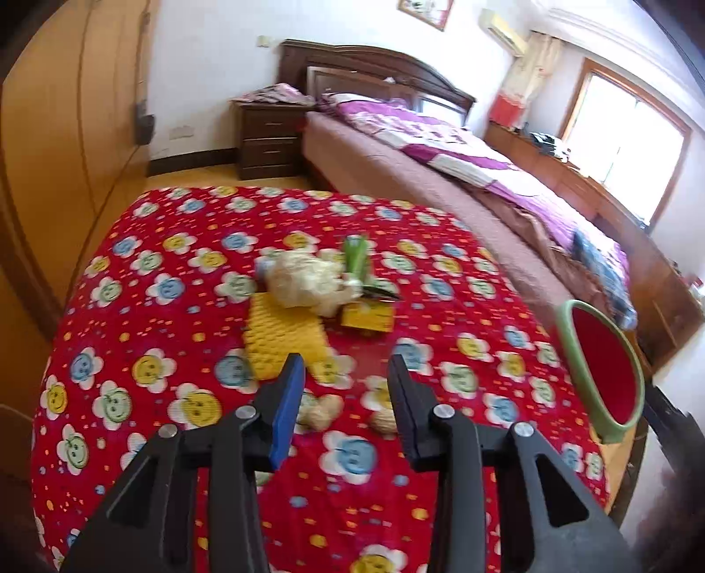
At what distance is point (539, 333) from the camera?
0.928ft

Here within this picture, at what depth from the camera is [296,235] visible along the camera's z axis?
0.317 m

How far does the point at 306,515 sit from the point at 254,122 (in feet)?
5.763

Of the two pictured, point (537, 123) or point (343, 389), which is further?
point (537, 123)

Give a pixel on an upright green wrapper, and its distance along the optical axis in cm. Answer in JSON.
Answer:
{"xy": [357, 260], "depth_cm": 23.4}

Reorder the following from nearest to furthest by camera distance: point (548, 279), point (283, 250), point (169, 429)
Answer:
1. point (169, 429)
2. point (283, 250)
3. point (548, 279)

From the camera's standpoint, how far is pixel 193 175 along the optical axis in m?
1.513

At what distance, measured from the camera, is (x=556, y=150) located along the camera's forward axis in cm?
201.6

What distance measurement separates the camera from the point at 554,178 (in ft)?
7.027

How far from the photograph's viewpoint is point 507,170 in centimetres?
149.7

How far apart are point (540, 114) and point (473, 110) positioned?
98.9 centimetres

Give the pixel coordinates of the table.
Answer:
(131, 440)

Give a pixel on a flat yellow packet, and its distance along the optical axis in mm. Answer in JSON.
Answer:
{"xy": [367, 316], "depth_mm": 228}

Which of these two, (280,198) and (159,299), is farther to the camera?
(280,198)

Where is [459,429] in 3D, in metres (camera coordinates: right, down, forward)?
(0.031, 0.040, 0.066)

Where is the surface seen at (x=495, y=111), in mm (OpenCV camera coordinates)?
(1791, -2208, 2429)

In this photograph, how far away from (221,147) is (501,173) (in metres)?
1.875

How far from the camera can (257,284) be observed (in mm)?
250

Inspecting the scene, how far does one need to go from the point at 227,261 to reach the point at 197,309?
69mm

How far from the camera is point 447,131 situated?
1771 mm

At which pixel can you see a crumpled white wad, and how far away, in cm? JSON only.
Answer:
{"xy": [303, 281], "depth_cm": 19.8}
